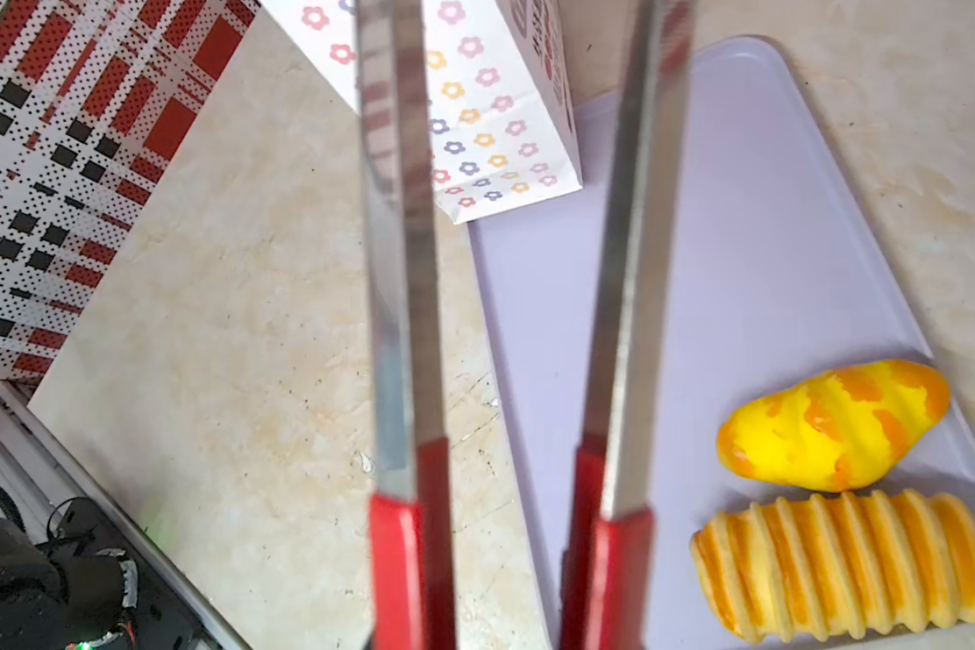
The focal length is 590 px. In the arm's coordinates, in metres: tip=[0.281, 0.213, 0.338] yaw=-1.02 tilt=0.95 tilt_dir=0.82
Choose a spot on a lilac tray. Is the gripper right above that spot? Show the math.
Lilac tray: at (790, 304)
Going straight down, the gripper lands at: (681, 570)
Gap right in the picture: about 0.091 m
Gap up in the picture: about 0.150 m
Picture right, in the arm's axes = (cos(yaw), sin(yaw)) = (cos(-1.02), sin(-1.02)) = (0.523, -0.852)
Picture up, in the arm's axes = (-sin(yaw), cos(yaw)) = (0.852, 0.523)
Move = gap right * picture right + gap up * picture up = 0.091 * (0.523, -0.852) + 0.150 * (0.852, 0.523) = (0.175, 0.001) m
Target = tip + move = (0.281, 0.213) + (0.175, 0.001) = (0.456, 0.214) m
Distance to move = sqrt(0.175^2 + 0.001^2) = 0.175 m
Lined up (within 0.02 m)? 0.175 >= 0.02, so no
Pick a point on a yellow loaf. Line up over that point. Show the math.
Yellow loaf: at (819, 567)
Going straight down, the gripper lands at: (681, 570)
Gap right in the picture: about 0.075 m
Gap up in the picture: about 0.001 m
Picture right, in the arm's axes = (cos(yaw), sin(yaw)) = (cos(-1.02), sin(-1.02)) = (0.523, -0.852)
Picture up, in the arm's axes = (-sin(yaw), cos(yaw)) = (0.852, 0.523)
Move = gap right * picture right + gap up * picture up = 0.075 * (0.523, -0.852) + 0.001 * (0.852, 0.523) = (0.040, -0.063) m
Target = tip + move = (0.281, 0.213) + (0.040, -0.063) = (0.321, 0.150) m
Distance to move = sqrt(0.040^2 + (-0.063)^2) = 0.075 m
Lined up already (within 0.02 m)? 0.075 >= 0.02, so no
